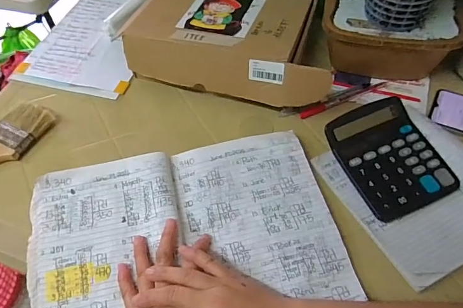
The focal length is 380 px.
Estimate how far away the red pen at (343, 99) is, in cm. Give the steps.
Opposite edges: (300, 118), (387, 81)
Real size across the line of sight ≈ 14.4 cm
Size in pixels = √((387 − 300)² + (118 − 81)²) = 95 px
Depth = focal length × real size / size in pixels = 380 × 14.4 / 95 = 57.6 cm
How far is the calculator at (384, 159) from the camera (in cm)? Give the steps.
Opposite edges: (354, 108), (422, 208)
Real size across the line of sight ≈ 15.4 cm
Size in pixels = √((422 − 354)² + (208 − 108)²) = 121 px
Depth = focal length × real size / size in pixels = 380 × 15.4 / 121 = 48.4 cm
